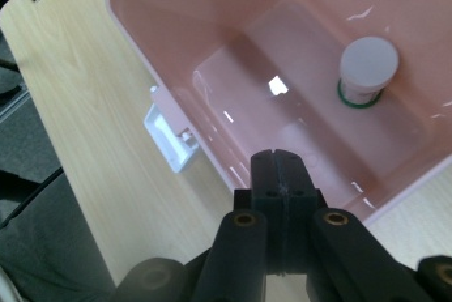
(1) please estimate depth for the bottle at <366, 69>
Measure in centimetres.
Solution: 20.9 centimetres, roughly.
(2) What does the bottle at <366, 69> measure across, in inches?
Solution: About 1.6 inches, judging by the image.
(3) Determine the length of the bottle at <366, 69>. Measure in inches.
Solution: Roughly 2.5 inches at its longest.
